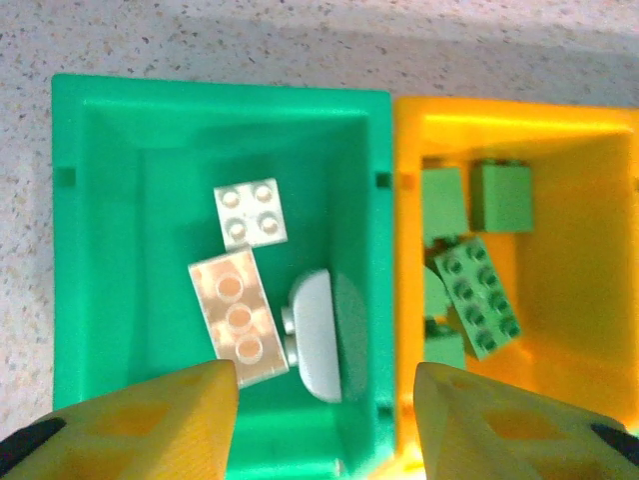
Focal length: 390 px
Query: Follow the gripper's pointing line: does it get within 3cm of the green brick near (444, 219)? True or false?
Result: False.
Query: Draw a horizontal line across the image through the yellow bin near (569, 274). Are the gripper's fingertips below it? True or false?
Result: True.
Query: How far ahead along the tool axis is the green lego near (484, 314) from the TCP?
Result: Looks like 10.7cm.
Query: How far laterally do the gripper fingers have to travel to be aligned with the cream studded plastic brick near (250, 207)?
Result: Looks like 3.8cm left.
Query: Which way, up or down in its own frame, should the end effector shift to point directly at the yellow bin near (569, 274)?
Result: Shift down.
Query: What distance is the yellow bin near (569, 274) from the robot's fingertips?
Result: About 16.1cm.
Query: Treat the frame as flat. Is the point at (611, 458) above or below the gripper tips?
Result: The point at (611, 458) appears below the gripper tips in the frame.
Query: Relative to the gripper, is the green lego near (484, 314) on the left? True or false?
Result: False.
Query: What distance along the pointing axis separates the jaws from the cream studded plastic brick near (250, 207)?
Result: It's 11.5cm.
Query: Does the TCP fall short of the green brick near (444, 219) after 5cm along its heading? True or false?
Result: True.
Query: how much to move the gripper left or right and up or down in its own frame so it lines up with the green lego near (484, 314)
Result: Move 8.9cm right and 6.2cm down.
